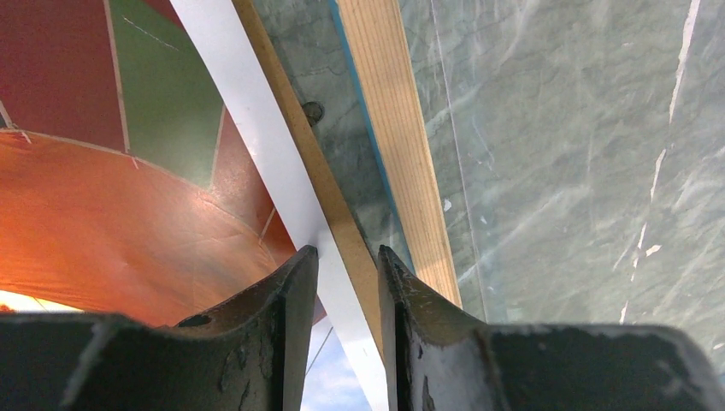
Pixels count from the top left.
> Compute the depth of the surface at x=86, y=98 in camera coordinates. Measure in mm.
approximately 108 mm
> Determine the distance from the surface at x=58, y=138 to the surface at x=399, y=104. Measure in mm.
approximately 109 mm
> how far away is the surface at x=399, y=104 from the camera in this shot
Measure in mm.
approximately 128 mm
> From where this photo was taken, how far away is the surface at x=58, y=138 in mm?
approximately 112 mm
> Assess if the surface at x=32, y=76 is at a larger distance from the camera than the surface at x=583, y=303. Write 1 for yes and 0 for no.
0
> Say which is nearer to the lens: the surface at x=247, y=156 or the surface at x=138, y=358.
the surface at x=138, y=358
